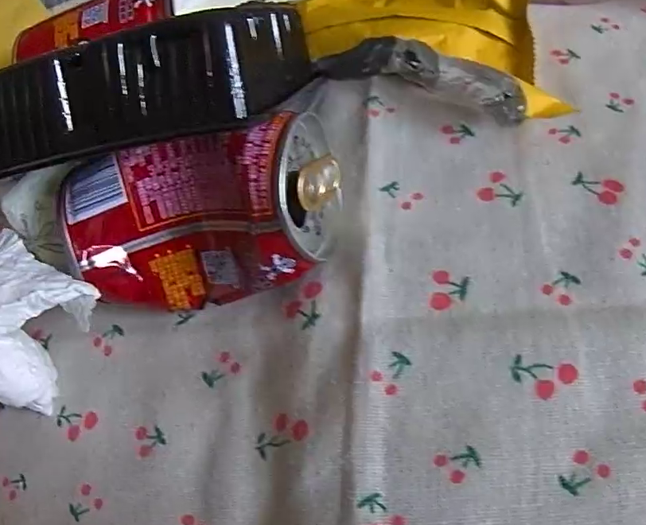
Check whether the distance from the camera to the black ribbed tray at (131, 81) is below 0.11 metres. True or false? False.
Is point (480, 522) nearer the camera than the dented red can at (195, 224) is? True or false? True.
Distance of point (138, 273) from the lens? Maybe 0.183 metres.
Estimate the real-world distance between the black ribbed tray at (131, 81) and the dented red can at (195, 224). Roughly 0.050 metres.
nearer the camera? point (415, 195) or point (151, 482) I'd say point (151, 482).
